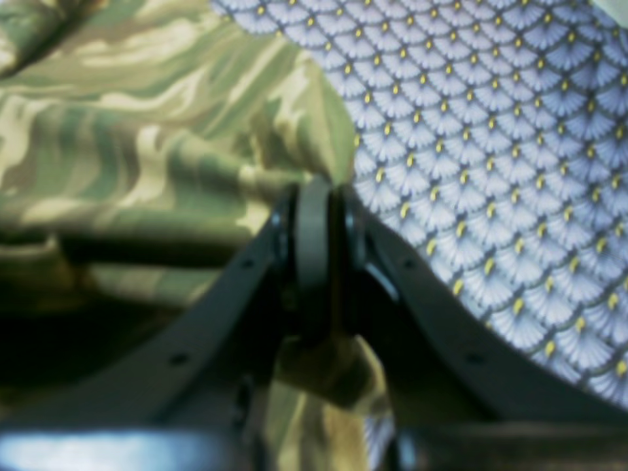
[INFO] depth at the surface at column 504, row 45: 11.9 in
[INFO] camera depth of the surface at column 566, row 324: 8.2 in
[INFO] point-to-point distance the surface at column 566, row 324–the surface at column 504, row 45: 9.3 in
